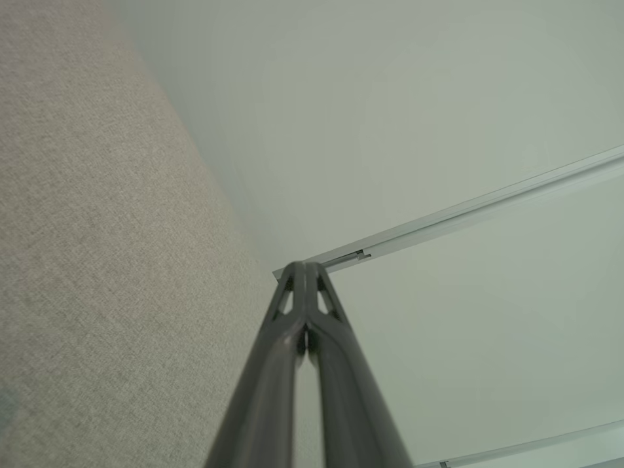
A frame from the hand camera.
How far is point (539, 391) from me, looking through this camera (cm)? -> 106.0 centimetres
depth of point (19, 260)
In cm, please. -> 15.6 centimetres
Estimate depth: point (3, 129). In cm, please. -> 17.4 centimetres
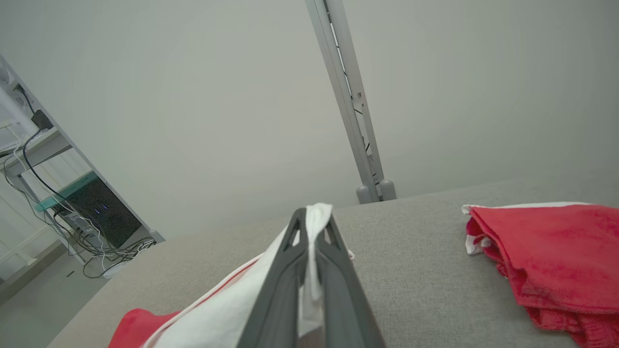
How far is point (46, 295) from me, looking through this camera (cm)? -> 159.6 centimetres
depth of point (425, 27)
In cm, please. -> 49.7 centimetres
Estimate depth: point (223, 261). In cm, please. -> 43.0 centimetres
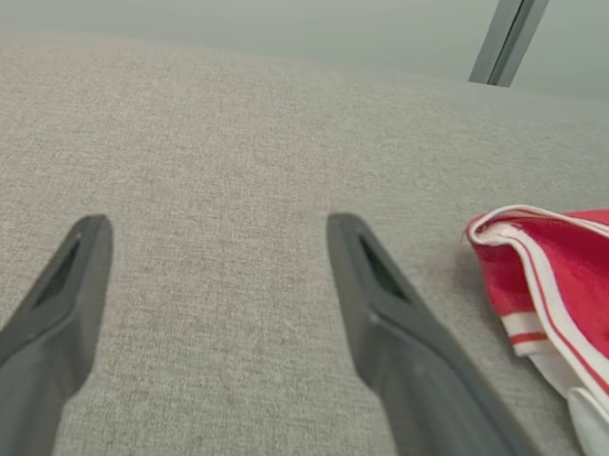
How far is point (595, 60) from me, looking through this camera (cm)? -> 82.8 centimetres
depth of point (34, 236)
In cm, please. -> 23.6 centimetres
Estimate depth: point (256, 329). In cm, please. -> 22.3 centimetres
